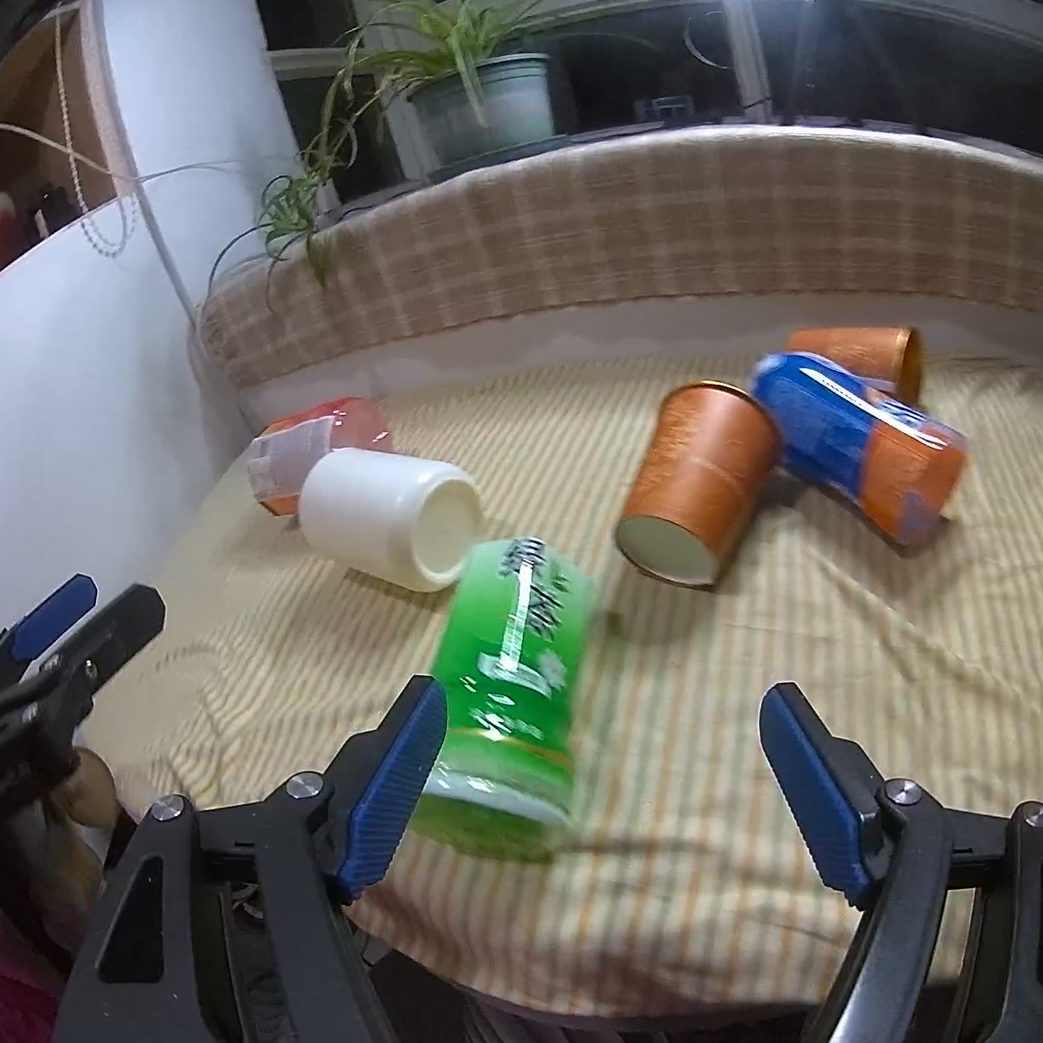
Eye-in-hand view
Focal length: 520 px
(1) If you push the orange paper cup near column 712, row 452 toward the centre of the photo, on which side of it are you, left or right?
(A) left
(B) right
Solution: B
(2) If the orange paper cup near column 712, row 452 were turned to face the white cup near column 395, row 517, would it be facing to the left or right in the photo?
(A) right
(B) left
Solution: B
